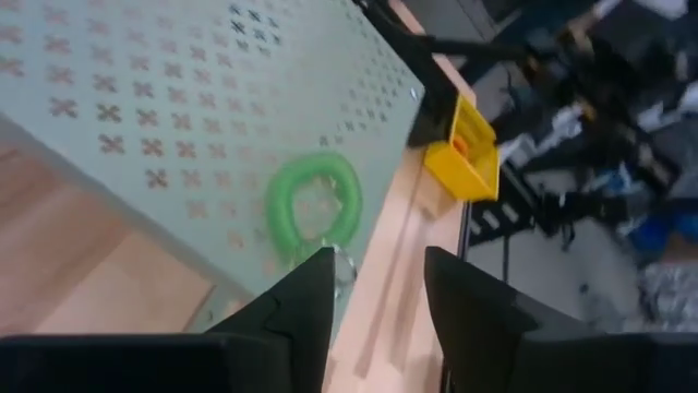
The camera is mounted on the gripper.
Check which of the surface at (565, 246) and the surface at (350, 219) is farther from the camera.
surface at (565, 246)

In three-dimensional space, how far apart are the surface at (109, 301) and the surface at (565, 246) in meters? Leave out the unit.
4.080

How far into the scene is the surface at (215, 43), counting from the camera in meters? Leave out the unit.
0.154

